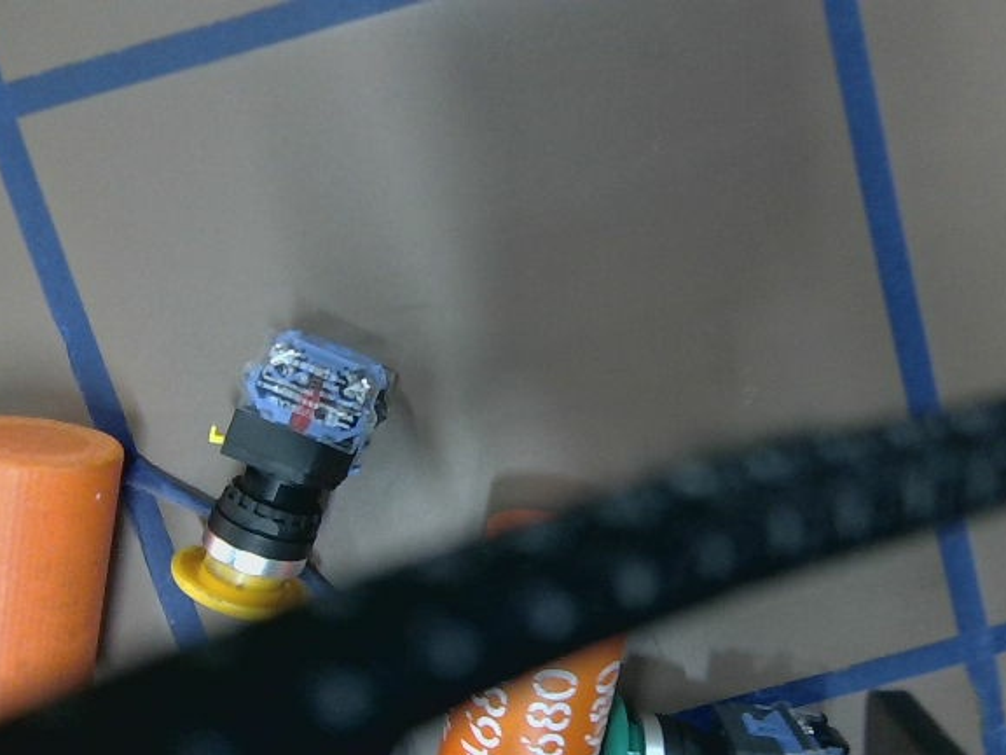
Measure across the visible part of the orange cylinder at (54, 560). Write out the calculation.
Actual size ≈ 7.7 cm
Endpoints: (54, 422), (54, 698)
Size in pixels = 698 - 422 = 276 px
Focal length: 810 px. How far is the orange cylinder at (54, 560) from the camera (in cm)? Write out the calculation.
Distance = focal length * actual size / size in pixels = 810 * 7.7 / 276 = 22.6 cm
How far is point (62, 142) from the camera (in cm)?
22.8
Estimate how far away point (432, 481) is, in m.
0.248
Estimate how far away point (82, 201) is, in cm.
23.1
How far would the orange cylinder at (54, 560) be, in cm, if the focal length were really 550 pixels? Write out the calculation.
Distance = focal length * actual size / size in pixels = 550 * 7.7 / 276 = 15.3 cm
